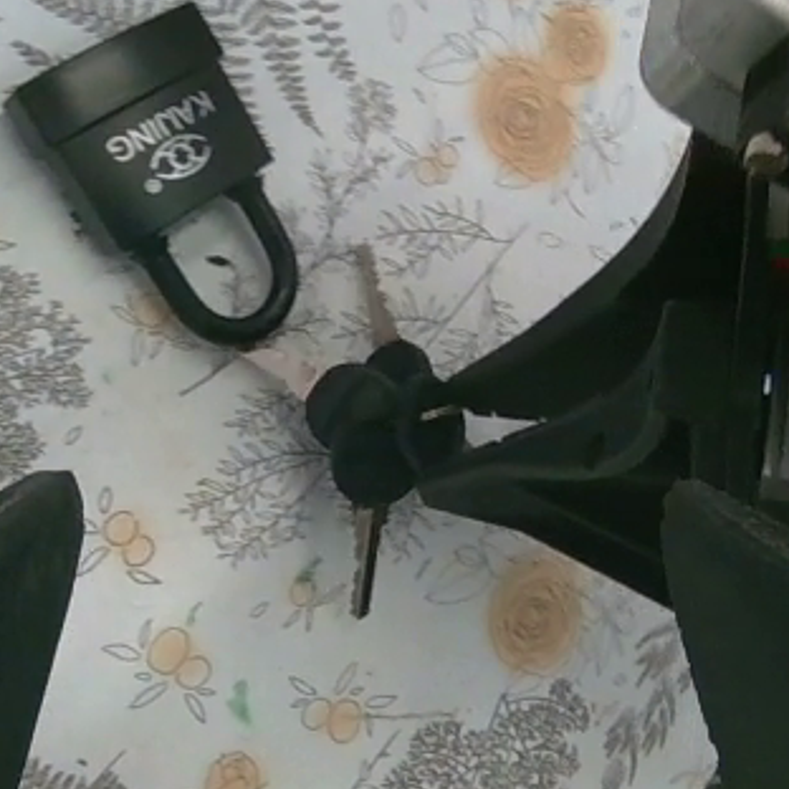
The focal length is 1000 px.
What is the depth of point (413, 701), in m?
0.31
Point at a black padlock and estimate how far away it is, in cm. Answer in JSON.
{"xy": [147, 135], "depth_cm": 25.3}
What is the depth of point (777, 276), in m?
0.17
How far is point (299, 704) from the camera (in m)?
0.29
